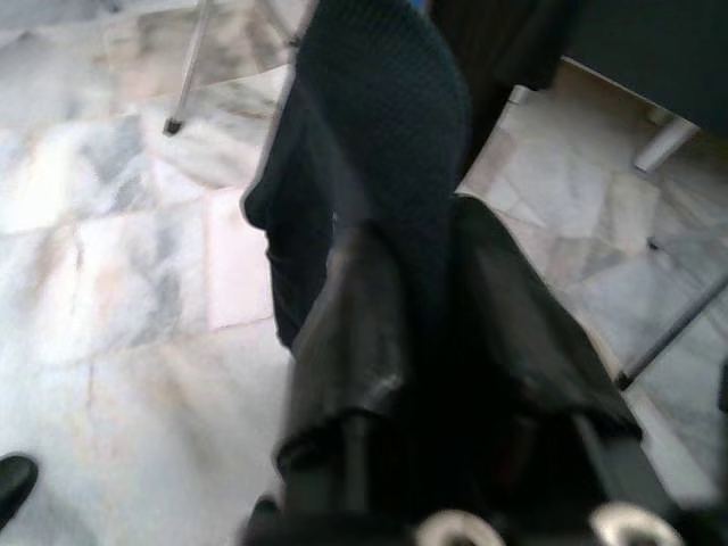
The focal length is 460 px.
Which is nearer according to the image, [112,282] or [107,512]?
[107,512]

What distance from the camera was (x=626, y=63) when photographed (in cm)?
93.9

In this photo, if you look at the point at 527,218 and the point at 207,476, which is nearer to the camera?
the point at 207,476

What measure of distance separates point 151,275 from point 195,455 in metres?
0.320

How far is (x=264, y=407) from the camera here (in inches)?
28.78

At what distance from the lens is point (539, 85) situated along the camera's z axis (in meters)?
0.564

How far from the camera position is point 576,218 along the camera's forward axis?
1046 mm

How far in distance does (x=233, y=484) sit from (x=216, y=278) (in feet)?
1.133

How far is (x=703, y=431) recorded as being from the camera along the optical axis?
0.846 meters

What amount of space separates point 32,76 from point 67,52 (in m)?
0.101

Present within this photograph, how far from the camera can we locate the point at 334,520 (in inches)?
2.36

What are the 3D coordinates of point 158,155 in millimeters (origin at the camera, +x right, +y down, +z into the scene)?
(-421, -233, 936)

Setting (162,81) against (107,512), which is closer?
(107,512)

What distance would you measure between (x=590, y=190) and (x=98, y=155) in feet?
3.600

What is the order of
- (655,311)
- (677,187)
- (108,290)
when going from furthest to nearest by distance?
(677,187) > (655,311) > (108,290)

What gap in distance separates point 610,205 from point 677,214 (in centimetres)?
18.2

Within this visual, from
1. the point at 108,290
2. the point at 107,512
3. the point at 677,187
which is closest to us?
the point at 107,512

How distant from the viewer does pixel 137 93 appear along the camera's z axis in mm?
1005

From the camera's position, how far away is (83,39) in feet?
3.479

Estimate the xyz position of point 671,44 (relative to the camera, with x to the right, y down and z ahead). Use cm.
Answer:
(58.7, -42.8, 87.1)

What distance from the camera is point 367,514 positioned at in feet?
0.201

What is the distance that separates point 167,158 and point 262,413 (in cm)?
55.5

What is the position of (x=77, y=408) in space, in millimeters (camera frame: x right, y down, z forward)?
(-429, 210, 684)
